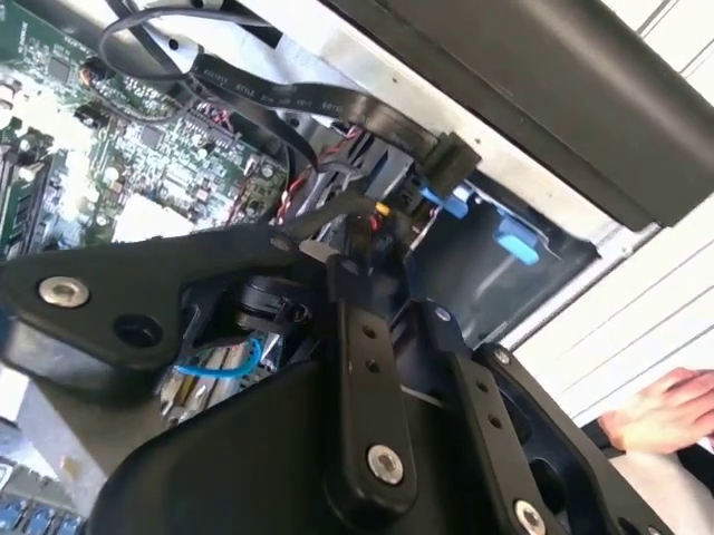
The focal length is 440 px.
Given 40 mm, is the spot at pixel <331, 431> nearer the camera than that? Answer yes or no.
No.
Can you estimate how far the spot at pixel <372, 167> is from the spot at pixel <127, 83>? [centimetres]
17.8 cm.
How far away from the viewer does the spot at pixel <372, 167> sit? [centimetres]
18.1 cm.
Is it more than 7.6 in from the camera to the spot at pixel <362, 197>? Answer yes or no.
No.
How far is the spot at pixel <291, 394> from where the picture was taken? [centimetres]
7.9 cm.
